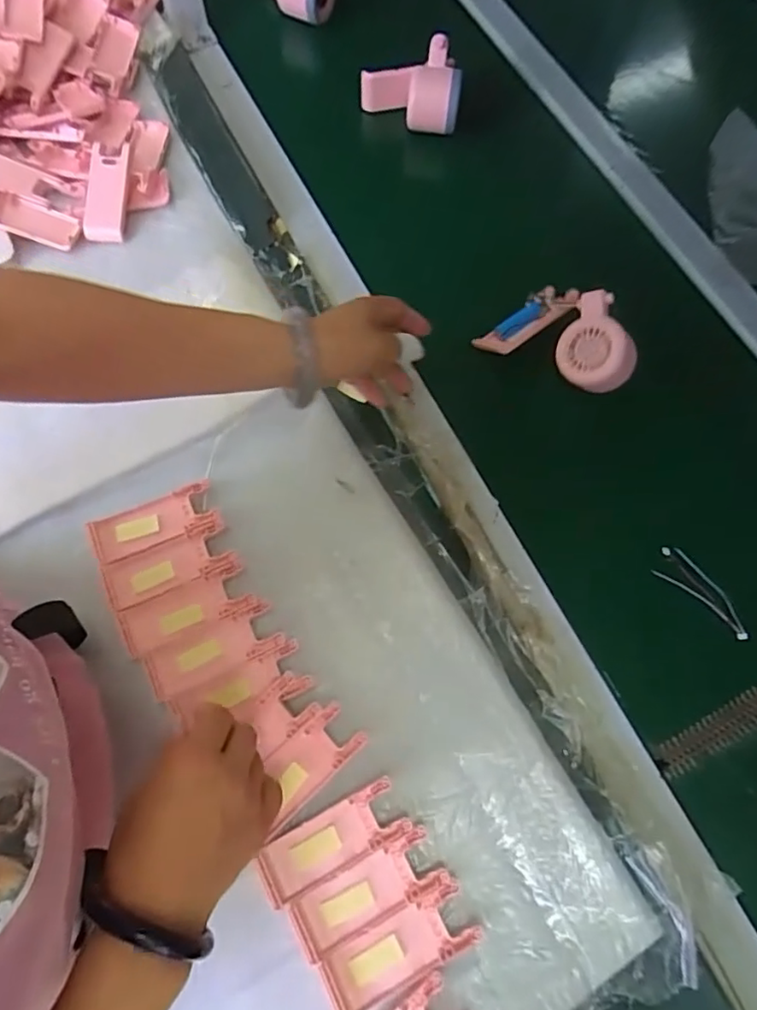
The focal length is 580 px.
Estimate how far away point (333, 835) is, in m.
0.40
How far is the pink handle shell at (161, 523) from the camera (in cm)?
48.4
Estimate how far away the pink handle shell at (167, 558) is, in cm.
47.2
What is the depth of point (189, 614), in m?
0.46
